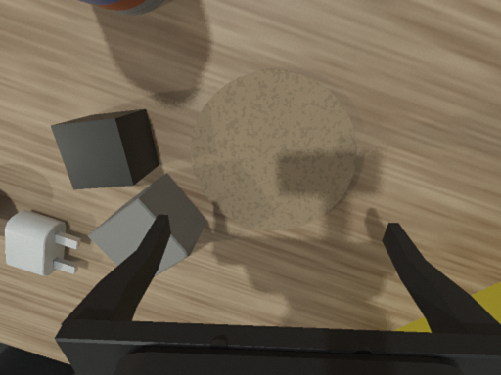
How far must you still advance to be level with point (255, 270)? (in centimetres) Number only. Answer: 4.5
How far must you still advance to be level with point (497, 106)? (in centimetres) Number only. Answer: 5.8
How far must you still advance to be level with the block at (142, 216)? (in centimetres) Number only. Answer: 2.2
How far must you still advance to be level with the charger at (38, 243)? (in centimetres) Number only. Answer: 4.0
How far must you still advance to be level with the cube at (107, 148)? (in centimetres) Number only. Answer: 3.6
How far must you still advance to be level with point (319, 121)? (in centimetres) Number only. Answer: 5.9
